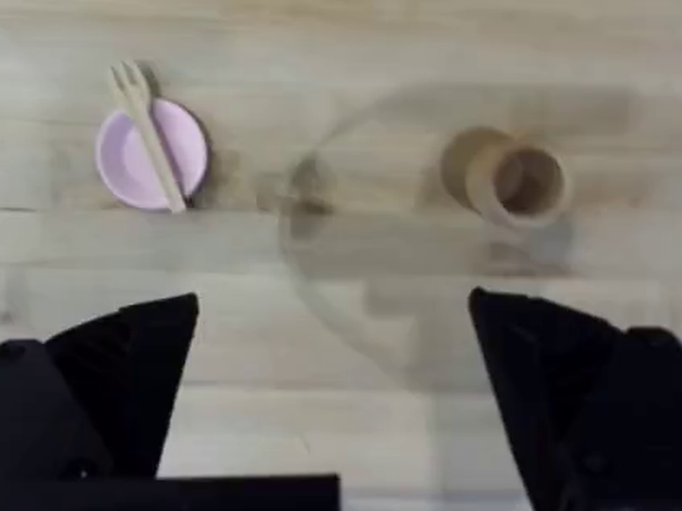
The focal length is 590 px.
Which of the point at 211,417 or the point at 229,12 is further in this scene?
the point at 211,417

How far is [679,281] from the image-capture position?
0.440 m

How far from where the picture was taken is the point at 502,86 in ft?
1.397

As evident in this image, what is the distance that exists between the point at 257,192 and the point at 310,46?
111 mm

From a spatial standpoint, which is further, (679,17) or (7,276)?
(7,276)

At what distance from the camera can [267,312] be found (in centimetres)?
44.7

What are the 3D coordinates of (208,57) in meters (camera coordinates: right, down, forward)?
(-0.095, -0.143, 0.426)

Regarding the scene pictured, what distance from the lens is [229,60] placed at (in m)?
0.426

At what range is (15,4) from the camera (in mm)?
423

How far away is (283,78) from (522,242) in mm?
211

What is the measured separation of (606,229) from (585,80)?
0.354ft

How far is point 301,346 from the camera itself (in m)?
0.450

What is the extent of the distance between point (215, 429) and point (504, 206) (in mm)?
274

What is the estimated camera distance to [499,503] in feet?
1.519

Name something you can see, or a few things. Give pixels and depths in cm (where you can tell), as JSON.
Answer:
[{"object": "container", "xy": [507, 177]}, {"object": "pink plate", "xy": [181, 137], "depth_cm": 42.6}]

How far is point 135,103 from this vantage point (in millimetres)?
421

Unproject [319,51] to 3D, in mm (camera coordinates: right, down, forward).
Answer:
(-16, -146, 425)

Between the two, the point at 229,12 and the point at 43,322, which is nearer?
the point at 229,12
